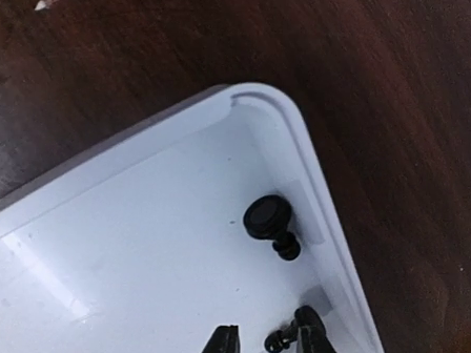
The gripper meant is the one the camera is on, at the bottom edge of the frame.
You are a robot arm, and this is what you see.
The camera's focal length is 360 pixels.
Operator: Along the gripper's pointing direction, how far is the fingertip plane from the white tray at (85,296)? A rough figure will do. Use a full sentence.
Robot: Along the gripper's pointing direction, the white tray at (85,296) lies ahead of the fingertips by 2 centimetres.
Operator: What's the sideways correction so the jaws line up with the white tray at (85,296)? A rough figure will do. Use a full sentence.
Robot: In the left-right direction, the white tray at (85,296) is displaced from the claw by 7 centimetres to the left.
